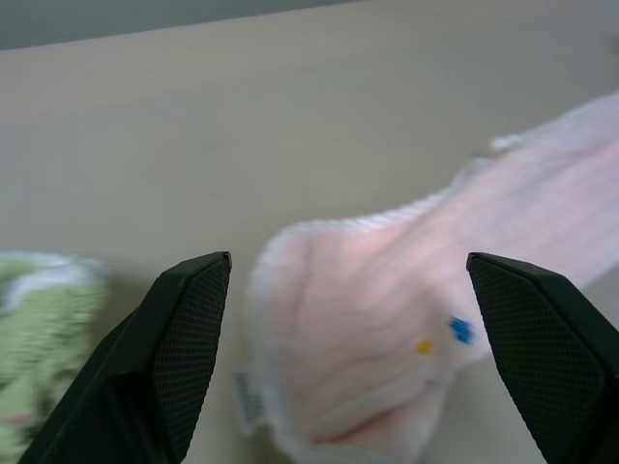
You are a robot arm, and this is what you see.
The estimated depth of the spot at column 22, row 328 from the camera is 160 millimetres.
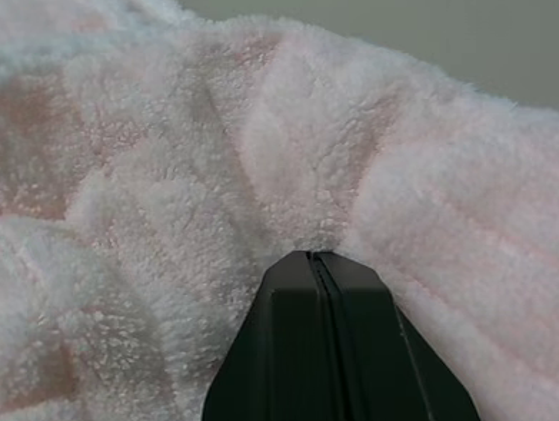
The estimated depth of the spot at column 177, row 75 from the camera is 96 millimetres.
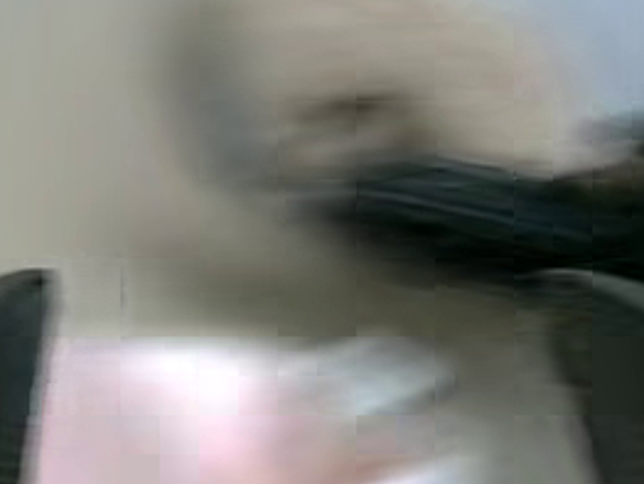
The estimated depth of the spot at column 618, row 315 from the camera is 96 millimetres.
